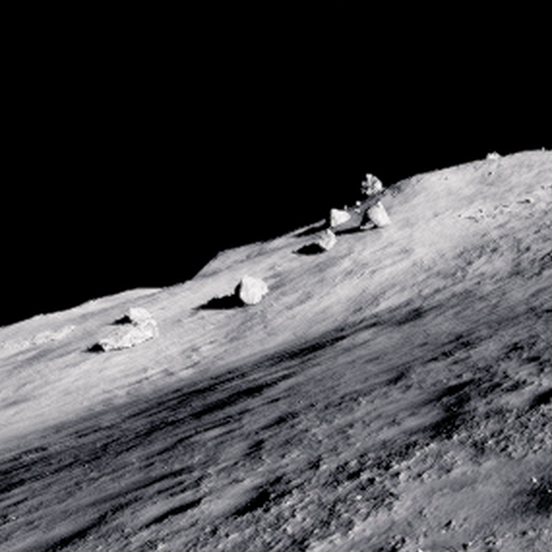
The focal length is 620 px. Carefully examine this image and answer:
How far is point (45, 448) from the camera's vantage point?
18038 millimetres

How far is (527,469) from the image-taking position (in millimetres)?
4450

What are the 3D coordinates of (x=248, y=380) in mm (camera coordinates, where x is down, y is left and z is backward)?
(3321, 719, -19718)

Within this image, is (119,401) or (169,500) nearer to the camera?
(169,500)

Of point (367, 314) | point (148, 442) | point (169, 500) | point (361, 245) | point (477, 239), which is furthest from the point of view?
point (361, 245)

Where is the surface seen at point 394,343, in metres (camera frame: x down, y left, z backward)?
(1.92, -3.36, -16.91)

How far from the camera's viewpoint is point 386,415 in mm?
7944

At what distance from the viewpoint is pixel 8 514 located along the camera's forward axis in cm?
938

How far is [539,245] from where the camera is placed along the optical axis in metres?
35.5

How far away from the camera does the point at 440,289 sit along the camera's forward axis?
109ft

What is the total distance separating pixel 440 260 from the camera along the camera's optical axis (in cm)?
4156

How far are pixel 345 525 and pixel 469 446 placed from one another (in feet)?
5.20

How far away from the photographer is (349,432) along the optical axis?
7.62 meters

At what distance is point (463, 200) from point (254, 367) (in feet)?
150

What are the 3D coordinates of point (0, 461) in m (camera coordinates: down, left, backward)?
(5.10, 7.26, -18.13)

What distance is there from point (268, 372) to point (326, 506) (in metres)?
15.2

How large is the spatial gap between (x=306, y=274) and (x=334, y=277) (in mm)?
4223

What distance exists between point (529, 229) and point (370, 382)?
35.2m

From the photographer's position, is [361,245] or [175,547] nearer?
[175,547]

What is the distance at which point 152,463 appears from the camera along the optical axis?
9839mm

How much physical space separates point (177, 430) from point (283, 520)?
26.3 ft

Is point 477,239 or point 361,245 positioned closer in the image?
point 477,239

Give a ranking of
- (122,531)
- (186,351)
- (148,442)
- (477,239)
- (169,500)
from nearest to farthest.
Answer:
(122,531), (169,500), (148,442), (186,351), (477,239)
